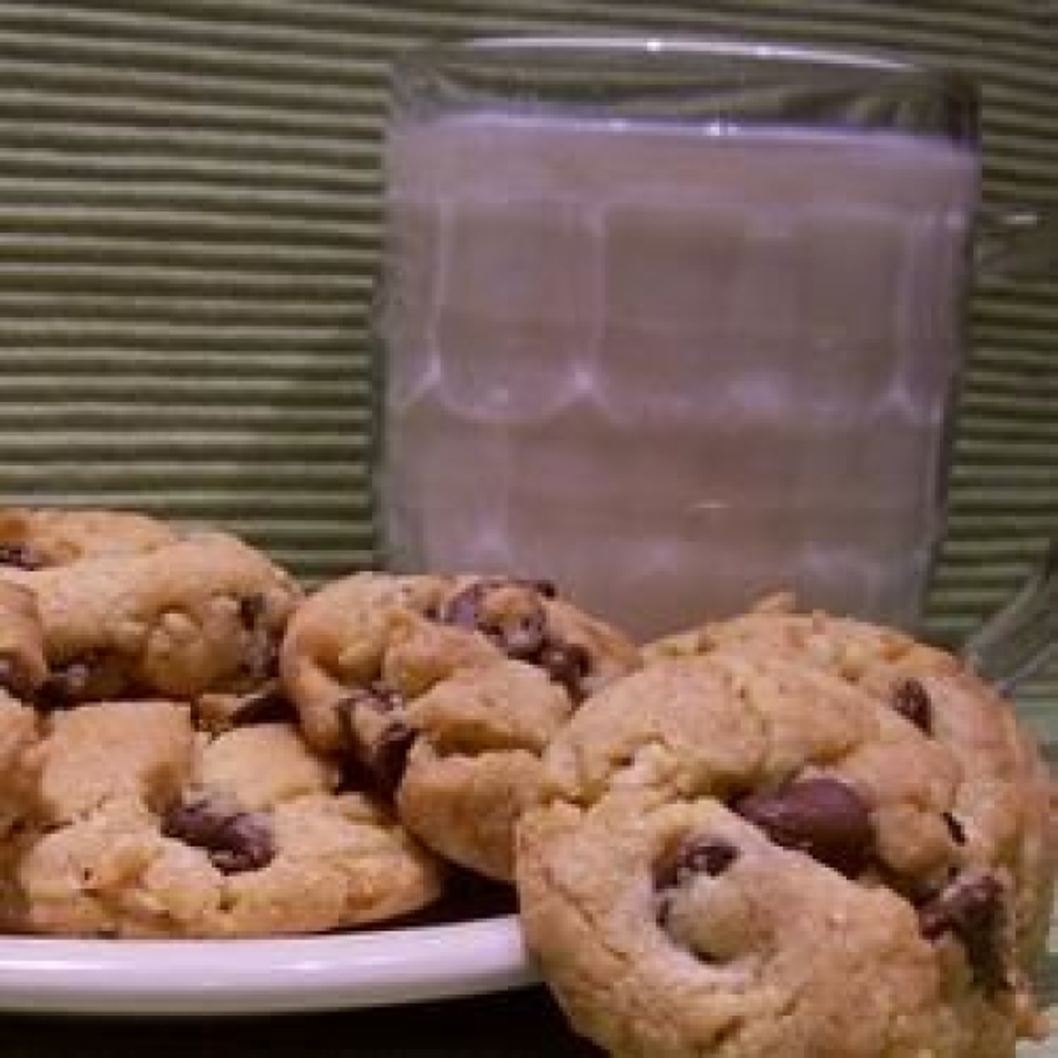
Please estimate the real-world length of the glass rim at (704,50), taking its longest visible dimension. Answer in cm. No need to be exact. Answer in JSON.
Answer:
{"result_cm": 8}
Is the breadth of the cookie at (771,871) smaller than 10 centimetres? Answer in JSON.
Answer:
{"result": true}
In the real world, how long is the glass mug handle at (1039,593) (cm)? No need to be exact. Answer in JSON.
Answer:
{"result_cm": 7}
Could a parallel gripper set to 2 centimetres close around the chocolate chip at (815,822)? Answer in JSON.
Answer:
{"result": true}
